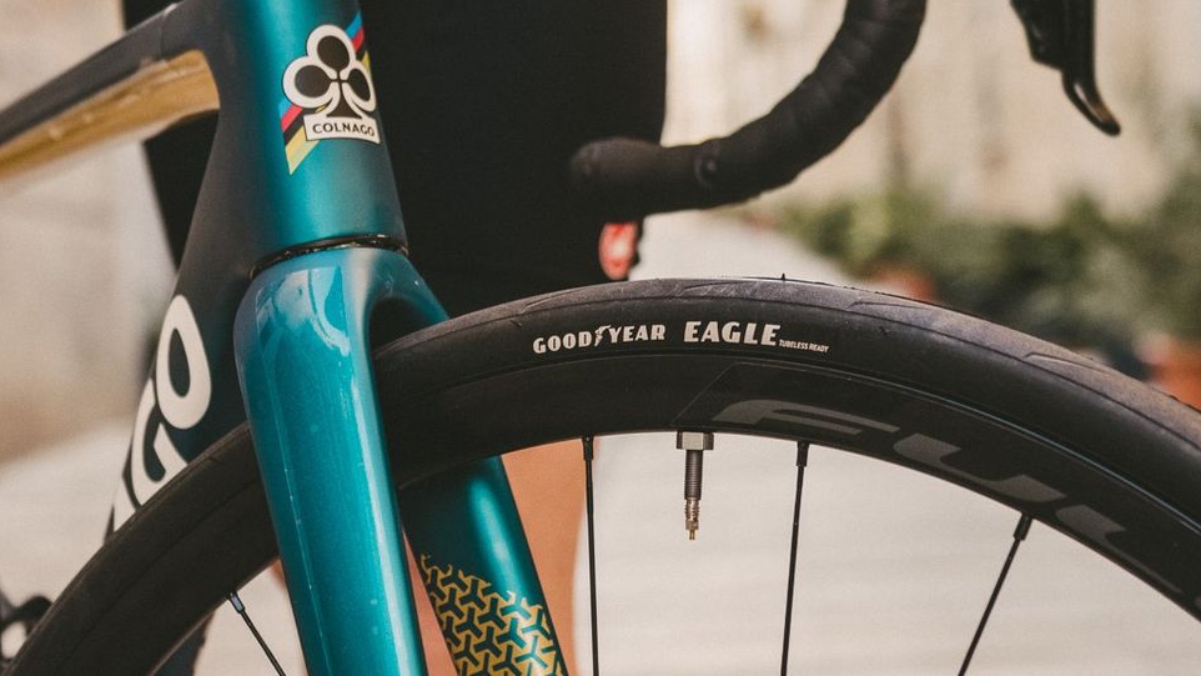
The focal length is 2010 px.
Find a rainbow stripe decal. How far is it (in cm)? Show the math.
Position in the image: (299, 113)
Opposite edges: (285, 154), (361, 15)
Apparent size = sqrt((361 - 285)^2 + (154 - 15)^2) = 158 px
Real size: about 6.5 cm
Depth = focal length * real size / apparent size = 2010 * 6.5 / 158 = 82.7 cm
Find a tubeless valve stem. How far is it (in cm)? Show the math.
Position in the image: (693, 475)
Opposite edges: (691, 540), (697, 434)
Apparent size = sqrt((697 - 691)^2 + (540 - 434)^2) = 106 px
Real size: about 4.2 cm
Depth = focal length * real size / apparent size = 2010 * 4.2 / 106 = 79.6 cm
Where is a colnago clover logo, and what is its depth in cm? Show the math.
Position in the image: (328, 93)
Opposite edges: (292, 173), (358, 16)
Apparent size = sqrt((358 - 292)^2 + (173 - 16)^2) = 170 px
Real size: about 7.0 cm
Depth = focal length * real size / apparent size = 2010 * 7.0 / 170 = 82.8 cm
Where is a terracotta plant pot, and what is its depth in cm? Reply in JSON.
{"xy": [1197, 376], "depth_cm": 345.1}
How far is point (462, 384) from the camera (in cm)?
78.9
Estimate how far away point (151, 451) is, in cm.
93.1
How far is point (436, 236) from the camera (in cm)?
110.3
